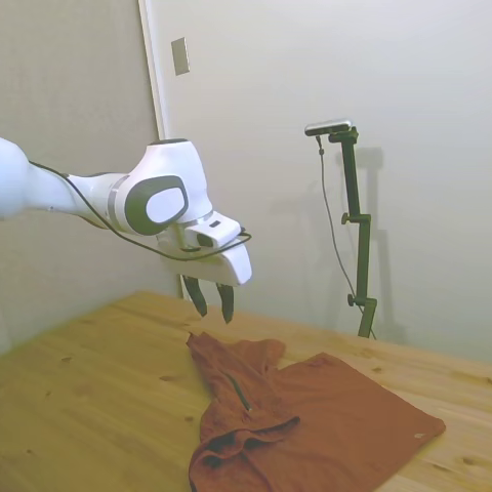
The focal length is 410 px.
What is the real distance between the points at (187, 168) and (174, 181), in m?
0.04
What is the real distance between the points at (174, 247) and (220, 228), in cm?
12.0
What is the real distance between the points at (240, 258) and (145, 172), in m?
0.20
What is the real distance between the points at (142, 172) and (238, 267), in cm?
20.9
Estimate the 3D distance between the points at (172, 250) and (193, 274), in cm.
5.8
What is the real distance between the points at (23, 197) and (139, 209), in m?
0.15
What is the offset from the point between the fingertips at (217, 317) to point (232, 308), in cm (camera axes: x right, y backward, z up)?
2.5, 3.6, 2.3
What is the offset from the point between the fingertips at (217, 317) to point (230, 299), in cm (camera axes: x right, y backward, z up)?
2.0, 5.0, 4.0
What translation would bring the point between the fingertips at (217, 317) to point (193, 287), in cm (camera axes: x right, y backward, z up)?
-4.7, 1.1, 5.8
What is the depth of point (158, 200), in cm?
58.9
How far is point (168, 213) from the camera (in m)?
0.60
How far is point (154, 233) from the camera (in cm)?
61.0
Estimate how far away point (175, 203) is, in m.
0.61
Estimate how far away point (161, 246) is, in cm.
76.7
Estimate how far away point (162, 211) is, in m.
0.60
